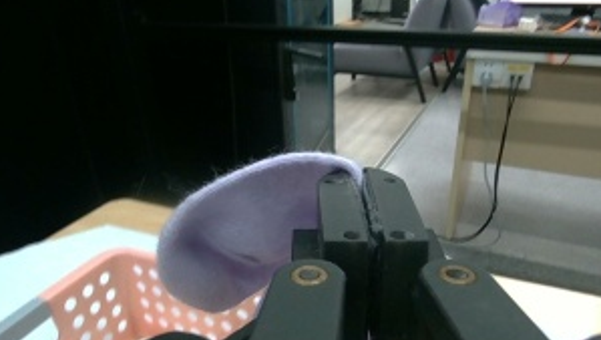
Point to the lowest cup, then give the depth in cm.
I can't find the lowest cup in this picture.
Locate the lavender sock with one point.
(240,236)
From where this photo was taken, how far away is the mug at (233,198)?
No mug in view, so I can't say.
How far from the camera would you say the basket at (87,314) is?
Approximately 31.4 centimetres.
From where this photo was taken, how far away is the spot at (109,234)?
52.4 centimetres from the camera.
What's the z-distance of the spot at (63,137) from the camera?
Roughly 137.8 centimetres.
